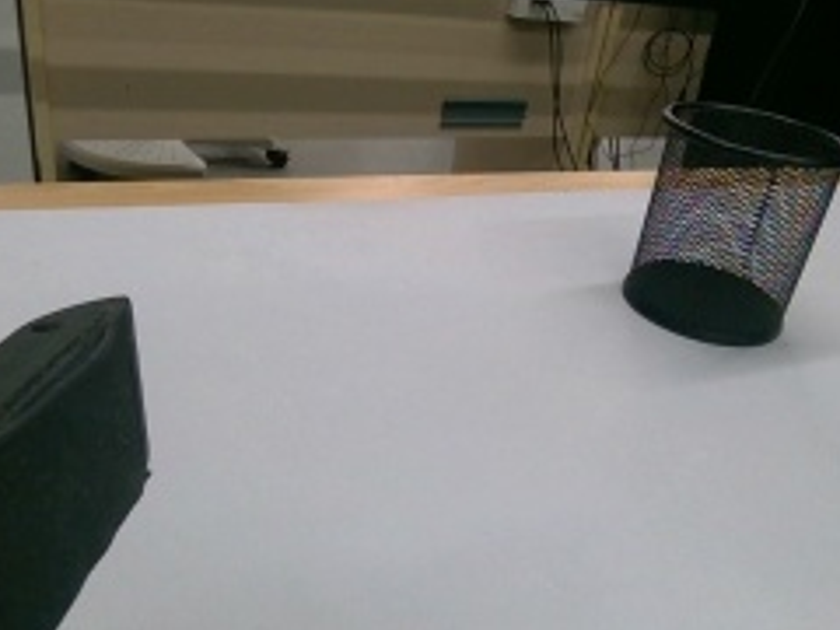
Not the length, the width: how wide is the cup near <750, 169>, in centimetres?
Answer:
Roughly 7.5 centimetres.
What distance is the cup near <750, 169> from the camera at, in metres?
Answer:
0.332 metres from the camera.
